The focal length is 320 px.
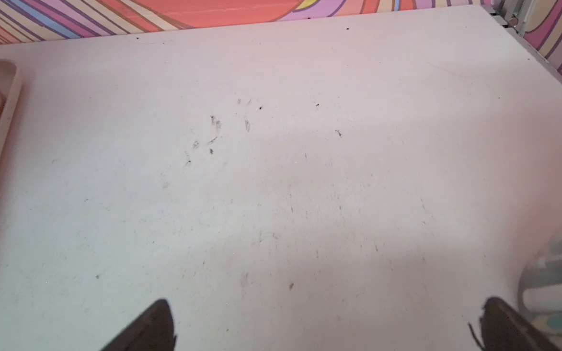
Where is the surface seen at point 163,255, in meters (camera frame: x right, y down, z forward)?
(-0.065, 0.041, 0.201)

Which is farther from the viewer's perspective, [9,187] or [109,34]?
[109,34]

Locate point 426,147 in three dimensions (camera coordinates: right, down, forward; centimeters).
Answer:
(10.6, -1.9, 22.2)

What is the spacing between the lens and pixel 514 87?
0.248m

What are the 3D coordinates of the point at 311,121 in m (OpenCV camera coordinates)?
(0.025, -0.041, 0.253)

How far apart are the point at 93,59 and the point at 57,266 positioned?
0.219 meters

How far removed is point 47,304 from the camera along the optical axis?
0.193 metres

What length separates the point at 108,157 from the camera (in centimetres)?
25.5

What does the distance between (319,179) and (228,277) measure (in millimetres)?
78

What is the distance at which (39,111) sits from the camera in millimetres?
300

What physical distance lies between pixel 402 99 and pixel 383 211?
0.107 metres

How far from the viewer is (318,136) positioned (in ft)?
0.792

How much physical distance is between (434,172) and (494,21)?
0.235 metres

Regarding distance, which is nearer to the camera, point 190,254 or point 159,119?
point 190,254

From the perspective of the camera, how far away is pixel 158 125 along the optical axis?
0.271m

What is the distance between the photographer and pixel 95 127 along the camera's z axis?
27.9 cm

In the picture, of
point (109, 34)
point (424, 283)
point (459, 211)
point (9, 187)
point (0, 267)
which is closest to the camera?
point (424, 283)

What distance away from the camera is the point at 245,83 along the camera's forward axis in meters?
0.293

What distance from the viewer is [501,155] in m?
0.208

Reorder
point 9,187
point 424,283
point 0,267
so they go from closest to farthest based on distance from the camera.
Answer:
1. point 424,283
2. point 0,267
3. point 9,187

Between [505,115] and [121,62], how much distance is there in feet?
1.173

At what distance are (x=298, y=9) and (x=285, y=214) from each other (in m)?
0.278

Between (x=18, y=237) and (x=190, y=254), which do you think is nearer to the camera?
(x=190, y=254)
